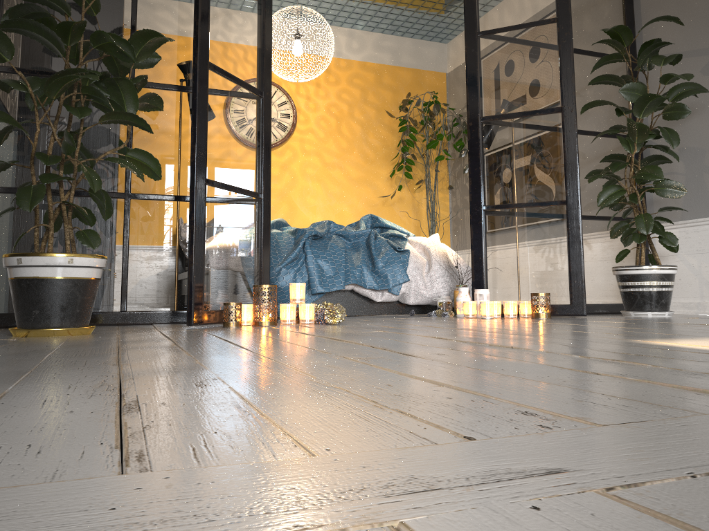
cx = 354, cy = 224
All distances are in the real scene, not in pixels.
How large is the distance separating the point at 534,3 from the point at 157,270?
8.84ft

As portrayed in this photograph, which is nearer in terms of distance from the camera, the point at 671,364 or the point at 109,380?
the point at 109,380

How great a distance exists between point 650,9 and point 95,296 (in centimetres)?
403

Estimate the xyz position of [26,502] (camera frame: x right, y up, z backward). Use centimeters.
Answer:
(-22, -19, -41)

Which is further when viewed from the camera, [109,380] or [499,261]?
[499,261]

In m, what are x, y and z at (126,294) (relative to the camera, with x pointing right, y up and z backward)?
(-1.11, -0.35, -2.98)

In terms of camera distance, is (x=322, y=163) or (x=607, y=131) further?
(x=322, y=163)

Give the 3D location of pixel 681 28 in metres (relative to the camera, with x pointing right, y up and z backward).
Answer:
(2.15, 1.28, -4.03)

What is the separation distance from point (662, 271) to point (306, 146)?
3691 millimetres

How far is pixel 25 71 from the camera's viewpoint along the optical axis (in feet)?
9.62

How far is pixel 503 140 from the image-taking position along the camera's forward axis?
3726 mm

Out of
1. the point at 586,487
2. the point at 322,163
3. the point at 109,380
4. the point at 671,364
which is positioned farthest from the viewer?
the point at 322,163

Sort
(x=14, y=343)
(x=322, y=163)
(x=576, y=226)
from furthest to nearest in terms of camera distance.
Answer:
(x=322, y=163), (x=576, y=226), (x=14, y=343)

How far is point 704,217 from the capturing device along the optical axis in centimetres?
383

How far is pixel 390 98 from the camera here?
6.64 m

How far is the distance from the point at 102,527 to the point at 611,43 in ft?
13.0

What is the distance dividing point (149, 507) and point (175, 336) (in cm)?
182

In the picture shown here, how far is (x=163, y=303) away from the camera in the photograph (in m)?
3.05

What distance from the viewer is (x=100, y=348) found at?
1664 mm

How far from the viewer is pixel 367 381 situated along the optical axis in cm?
101

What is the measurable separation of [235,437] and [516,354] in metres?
0.95

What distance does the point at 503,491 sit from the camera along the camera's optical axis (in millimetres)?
431

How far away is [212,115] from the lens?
113 inches
